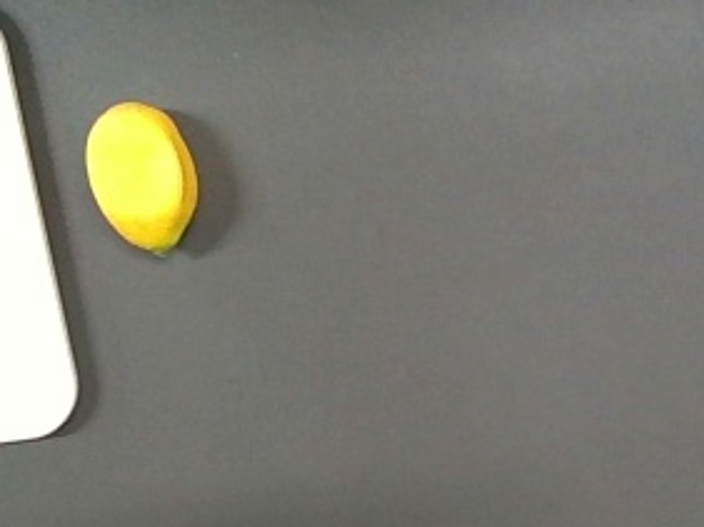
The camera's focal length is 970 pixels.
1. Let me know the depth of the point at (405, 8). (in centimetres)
Around 59.0 cm.
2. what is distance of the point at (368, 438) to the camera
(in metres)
Around 0.614 m.
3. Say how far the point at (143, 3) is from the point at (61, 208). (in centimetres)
Around 13.3 cm.
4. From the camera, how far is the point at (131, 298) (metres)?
Around 0.631 m.
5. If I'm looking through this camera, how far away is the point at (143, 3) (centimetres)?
Around 61.5 cm.
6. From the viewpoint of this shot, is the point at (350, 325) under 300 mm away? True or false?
False.
